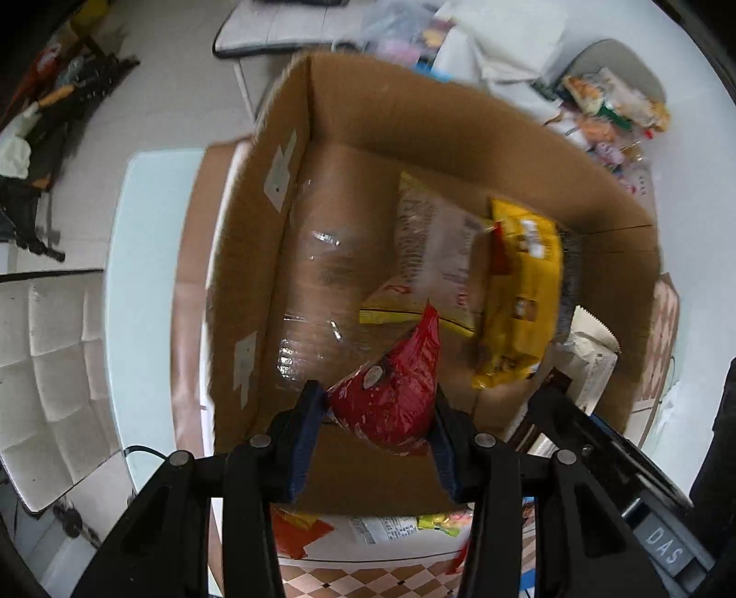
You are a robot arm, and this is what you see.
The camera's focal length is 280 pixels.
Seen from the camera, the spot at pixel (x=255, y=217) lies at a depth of 135 millimeters.
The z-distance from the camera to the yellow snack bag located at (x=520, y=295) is 199 millimeters.
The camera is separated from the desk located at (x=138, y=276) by 192 millimeters.
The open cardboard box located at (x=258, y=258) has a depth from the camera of 155 millimeters.
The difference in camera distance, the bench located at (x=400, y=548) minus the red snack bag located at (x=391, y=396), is 184 millimeters.
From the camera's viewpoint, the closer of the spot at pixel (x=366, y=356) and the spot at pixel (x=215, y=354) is the spot at pixel (x=215, y=354).
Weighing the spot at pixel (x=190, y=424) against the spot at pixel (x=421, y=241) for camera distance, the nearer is the spot at pixel (x=421, y=241).
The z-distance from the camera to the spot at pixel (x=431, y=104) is 133 millimeters.
